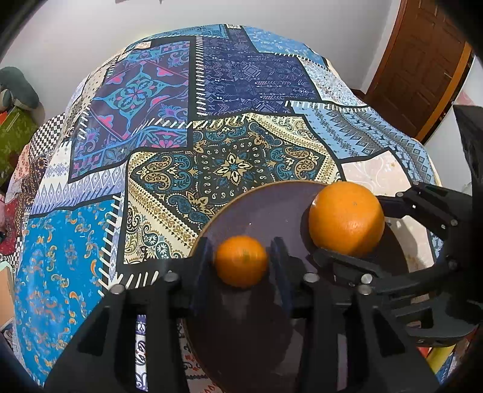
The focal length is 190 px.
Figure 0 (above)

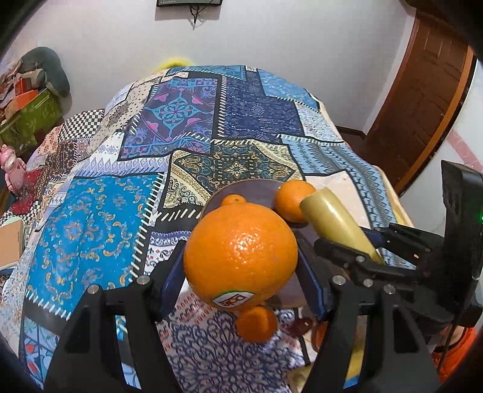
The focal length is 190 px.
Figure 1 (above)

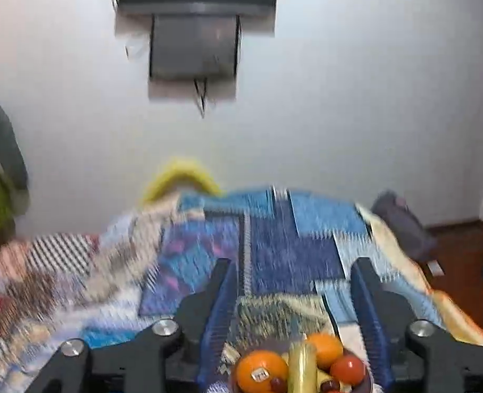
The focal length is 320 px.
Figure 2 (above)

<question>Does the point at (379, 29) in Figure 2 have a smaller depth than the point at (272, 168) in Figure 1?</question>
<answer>no</answer>
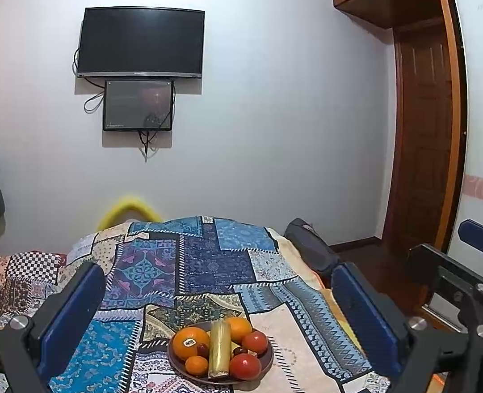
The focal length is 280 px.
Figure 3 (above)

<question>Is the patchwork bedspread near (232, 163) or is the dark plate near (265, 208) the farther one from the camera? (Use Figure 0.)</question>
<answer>the patchwork bedspread</answer>
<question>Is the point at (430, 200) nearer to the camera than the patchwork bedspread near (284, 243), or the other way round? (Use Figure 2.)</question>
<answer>the patchwork bedspread near (284, 243)</answer>
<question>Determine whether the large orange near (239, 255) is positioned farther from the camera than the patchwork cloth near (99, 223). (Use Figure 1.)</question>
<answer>no</answer>
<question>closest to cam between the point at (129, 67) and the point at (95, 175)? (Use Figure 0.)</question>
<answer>the point at (95, 175)</answer>
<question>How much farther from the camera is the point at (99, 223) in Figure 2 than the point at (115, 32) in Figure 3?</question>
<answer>36.5 cm</answer>
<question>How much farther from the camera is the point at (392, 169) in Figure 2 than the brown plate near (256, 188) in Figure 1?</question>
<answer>145.4 cm</answer>
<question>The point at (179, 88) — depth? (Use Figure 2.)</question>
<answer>about 142.0 cm</answer>
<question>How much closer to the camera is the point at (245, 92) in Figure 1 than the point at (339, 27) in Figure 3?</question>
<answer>131.7 cm</answer>
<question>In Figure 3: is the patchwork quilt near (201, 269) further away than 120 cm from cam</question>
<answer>no</answer>
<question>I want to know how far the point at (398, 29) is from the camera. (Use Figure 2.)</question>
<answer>about 143.7 cm</answer>
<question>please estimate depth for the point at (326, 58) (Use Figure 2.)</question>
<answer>about 145.6 cm</answer>
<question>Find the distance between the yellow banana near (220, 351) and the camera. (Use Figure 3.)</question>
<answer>about 39.9 cm</answer>
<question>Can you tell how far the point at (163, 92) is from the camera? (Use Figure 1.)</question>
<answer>about 38.4 cm</answer>
